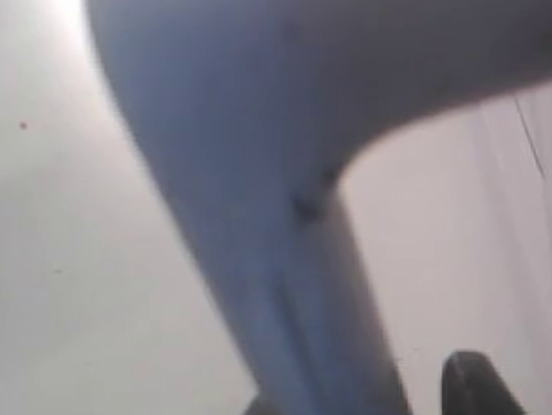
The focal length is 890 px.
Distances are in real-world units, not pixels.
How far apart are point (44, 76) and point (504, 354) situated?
0.319m

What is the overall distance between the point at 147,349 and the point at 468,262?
125mm

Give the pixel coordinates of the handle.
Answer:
(331,325)

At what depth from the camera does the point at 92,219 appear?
0.407 meters

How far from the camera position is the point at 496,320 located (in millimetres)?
306

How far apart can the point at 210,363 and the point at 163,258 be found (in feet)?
0.206

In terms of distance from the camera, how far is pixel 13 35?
21.80 inches

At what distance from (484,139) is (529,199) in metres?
0.043

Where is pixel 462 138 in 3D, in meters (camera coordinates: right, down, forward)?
(0.080, -0.030, 0.377)

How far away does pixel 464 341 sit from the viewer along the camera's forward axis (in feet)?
0.994

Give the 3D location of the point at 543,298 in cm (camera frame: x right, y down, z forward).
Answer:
(9.4, 3.2, 30.5)

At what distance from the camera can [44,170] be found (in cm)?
44.4

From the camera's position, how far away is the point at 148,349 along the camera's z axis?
1.123ft

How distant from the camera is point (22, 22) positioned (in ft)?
1.842

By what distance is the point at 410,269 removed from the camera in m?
0.334
